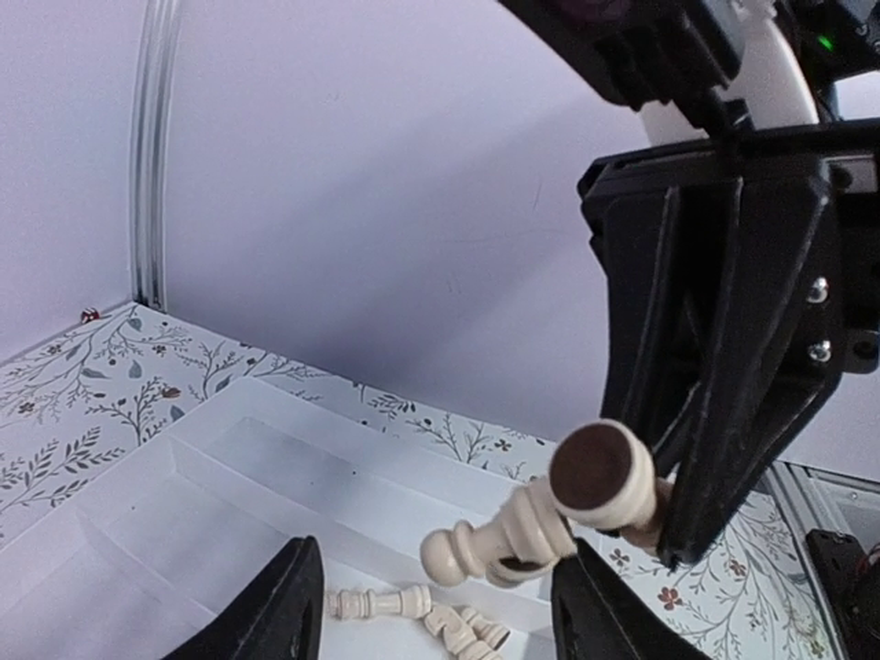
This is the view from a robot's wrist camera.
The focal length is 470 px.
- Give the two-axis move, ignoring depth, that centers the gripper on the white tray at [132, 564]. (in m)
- Move 0.148 meters left and 0.094 meters down to align with the white tray.
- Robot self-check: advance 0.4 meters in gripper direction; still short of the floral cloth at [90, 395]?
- nope
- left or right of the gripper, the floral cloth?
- Confirmed: left.
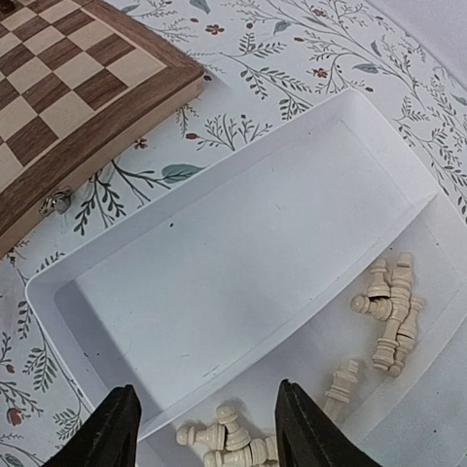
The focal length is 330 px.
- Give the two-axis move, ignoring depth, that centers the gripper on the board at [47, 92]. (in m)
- Move 0.114 meters left and 0.089 meters up to align with the board.
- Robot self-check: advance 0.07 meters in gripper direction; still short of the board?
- yep
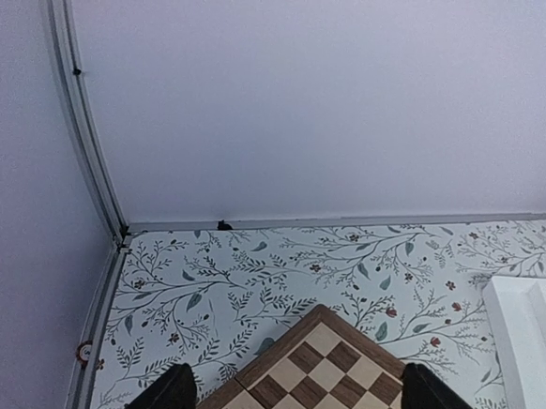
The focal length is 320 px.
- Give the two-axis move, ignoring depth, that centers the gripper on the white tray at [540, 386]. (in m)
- Move 0.338 meters right and 0.257 meters down to align with the white tray.
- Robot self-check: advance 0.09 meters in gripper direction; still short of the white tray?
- yep
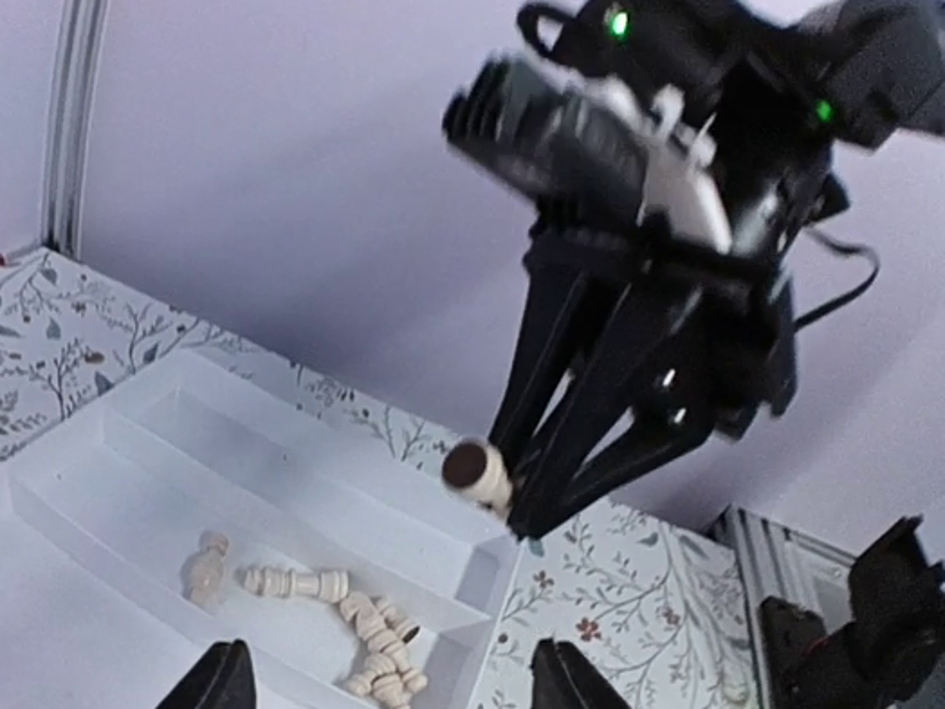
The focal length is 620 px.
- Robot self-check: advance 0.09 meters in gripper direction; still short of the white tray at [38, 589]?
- yep
